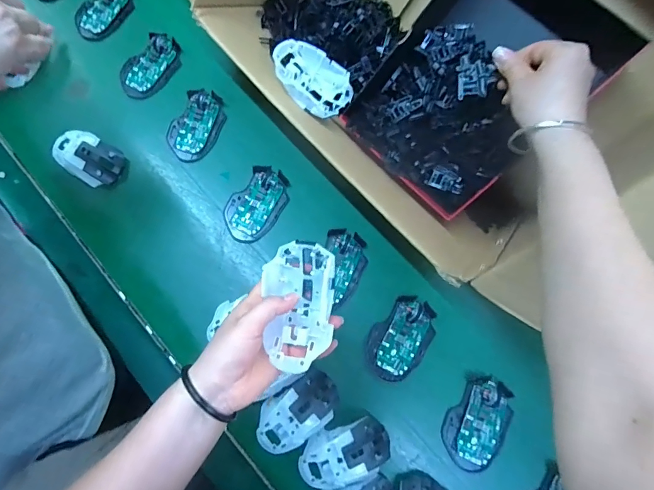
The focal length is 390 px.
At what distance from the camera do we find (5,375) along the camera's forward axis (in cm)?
32.9

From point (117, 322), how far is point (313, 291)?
0.309 metres

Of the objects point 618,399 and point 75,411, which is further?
point 75,411

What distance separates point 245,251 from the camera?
0.555 metres

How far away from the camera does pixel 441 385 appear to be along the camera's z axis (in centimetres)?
55.0

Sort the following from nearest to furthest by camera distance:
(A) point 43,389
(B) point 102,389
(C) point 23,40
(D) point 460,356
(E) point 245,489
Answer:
(C) point 23,40
(A) point 43,389
(B) point 102,389
(E) point 245,489
(D) point 460,356

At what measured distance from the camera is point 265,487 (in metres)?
0.509

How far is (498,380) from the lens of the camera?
55.2cm

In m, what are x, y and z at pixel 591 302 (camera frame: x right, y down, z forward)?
(0.177, 0.038, 0.283)

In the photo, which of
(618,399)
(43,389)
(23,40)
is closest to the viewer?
(618,399)

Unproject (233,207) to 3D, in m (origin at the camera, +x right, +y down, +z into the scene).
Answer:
(-0.140, -0.056, 0.566)

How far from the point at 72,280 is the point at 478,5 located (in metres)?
0.627

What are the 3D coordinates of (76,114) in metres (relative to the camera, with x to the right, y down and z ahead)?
(-0.405, -0.210, 0.588)

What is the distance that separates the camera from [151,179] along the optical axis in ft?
1.855

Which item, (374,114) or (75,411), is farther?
(374,114)

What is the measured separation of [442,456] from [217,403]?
0.341 meters

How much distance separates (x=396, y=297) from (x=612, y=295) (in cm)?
30.2

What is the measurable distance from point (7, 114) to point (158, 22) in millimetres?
289

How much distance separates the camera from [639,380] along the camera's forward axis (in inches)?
9.99

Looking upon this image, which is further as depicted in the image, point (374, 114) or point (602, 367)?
point (374, 114)

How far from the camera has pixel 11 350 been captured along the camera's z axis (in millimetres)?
334

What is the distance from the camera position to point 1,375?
0.325m

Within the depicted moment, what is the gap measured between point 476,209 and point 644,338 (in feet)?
1.017
